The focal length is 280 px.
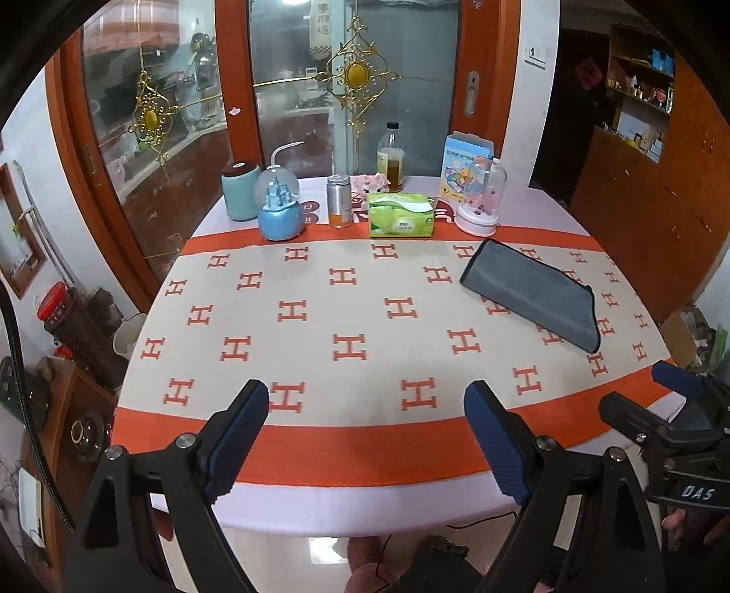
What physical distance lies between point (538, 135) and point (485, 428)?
106.7 cm

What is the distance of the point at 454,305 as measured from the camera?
458mm

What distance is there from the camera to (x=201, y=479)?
61 mm

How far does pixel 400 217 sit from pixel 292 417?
1.373 feet

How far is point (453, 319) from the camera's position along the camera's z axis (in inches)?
17.26

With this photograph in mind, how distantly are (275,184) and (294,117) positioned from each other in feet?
1.265

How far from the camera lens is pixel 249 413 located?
0.095 metres

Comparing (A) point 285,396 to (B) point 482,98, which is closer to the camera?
(A) point 285,396

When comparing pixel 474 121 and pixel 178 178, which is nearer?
pixel 474 121

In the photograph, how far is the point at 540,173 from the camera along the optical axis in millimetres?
2602

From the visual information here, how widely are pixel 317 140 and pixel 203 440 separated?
2.979 ft

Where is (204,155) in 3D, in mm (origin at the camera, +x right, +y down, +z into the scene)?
(-552, -533, 753)

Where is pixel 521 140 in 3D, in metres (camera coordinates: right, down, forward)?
(0.549, -0.583, 0.730)

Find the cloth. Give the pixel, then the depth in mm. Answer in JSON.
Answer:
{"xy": [532, 293], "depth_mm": 458}

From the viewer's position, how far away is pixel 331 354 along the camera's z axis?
15.58 inches

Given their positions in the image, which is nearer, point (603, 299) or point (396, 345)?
point (396, 345)

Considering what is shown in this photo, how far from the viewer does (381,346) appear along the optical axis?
40.6 centimetres

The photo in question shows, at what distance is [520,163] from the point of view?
2.619ft
